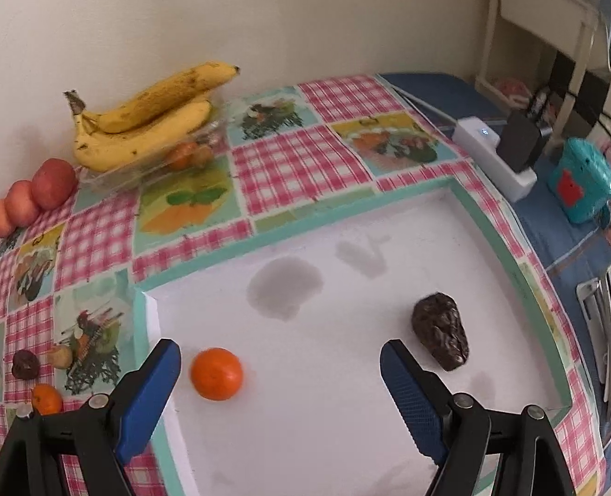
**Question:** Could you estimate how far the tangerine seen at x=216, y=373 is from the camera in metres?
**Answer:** 0.160 metres.

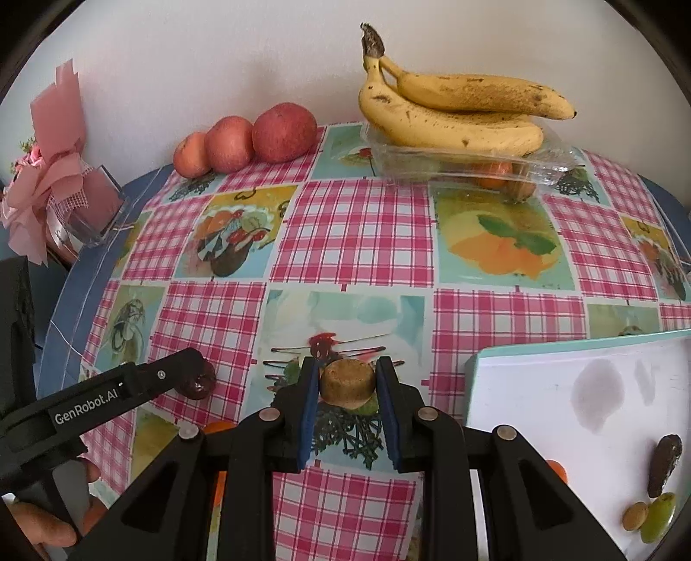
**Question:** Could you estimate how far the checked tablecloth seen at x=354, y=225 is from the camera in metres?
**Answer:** 0.212 metres.

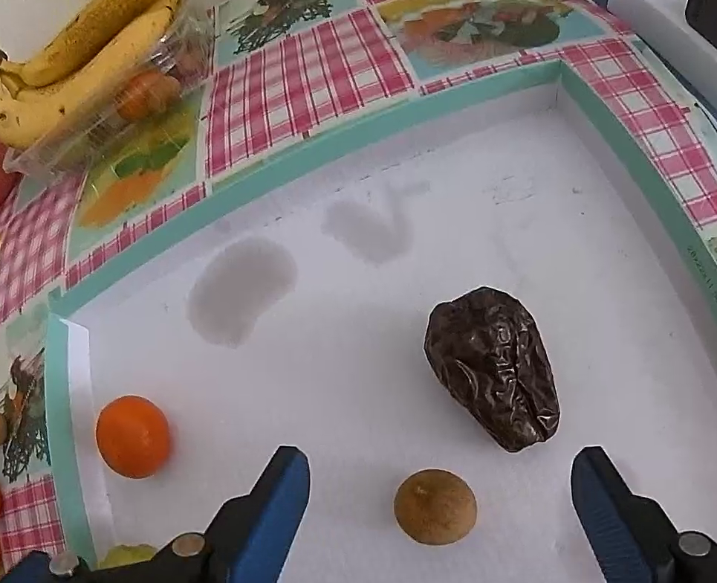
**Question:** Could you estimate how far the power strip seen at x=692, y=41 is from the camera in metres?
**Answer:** 0.171 metres.

